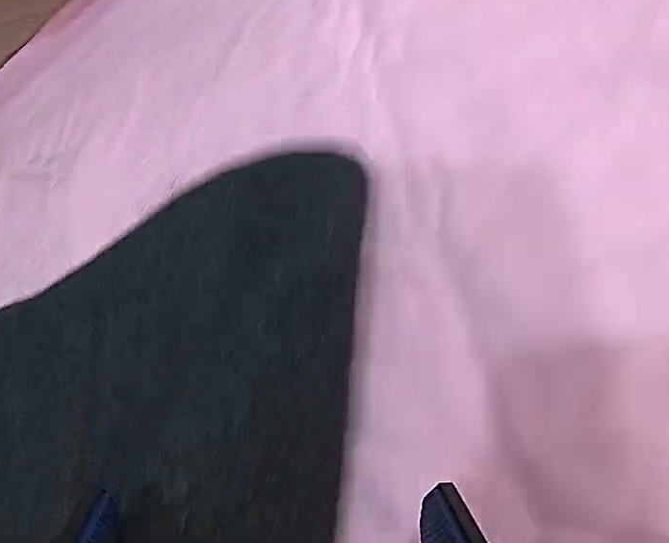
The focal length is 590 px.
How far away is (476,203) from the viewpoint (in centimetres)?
15.6

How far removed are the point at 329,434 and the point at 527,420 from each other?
48 mm

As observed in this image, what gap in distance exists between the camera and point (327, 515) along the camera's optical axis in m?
0.127

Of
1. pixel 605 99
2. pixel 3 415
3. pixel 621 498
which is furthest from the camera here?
pixel 3 415

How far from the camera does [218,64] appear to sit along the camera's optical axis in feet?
0.983

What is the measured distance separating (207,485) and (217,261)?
0.074 meters

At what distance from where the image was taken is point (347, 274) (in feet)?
0.532

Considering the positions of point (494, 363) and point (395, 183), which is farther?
point (395, 183)

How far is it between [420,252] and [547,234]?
34mm

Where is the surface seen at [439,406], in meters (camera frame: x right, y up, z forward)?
(0.024, -0.030, 0.130)

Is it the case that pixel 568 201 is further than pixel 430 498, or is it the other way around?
pixel 568 201

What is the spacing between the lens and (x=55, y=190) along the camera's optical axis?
0.332 meters

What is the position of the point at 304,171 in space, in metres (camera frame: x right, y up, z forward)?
(-0.009, 0.032, 0.192)

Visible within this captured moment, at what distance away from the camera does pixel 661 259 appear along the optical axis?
120mm

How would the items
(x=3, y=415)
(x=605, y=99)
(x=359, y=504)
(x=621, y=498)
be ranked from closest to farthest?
1. (x=621, y=498)
2. (x=359, y=504)
3. (x=605, y=99)
4. (x=3, y=415)

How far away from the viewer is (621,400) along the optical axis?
0.358 feet

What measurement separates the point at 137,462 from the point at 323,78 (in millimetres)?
161

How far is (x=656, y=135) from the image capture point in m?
0.137

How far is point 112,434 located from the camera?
17.2cm

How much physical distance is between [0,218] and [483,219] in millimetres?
349

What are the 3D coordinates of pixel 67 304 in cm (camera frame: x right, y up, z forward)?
(-10.5, -1.1, 21.8)

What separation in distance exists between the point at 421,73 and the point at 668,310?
123 millimetres

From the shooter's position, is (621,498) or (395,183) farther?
(395,183)
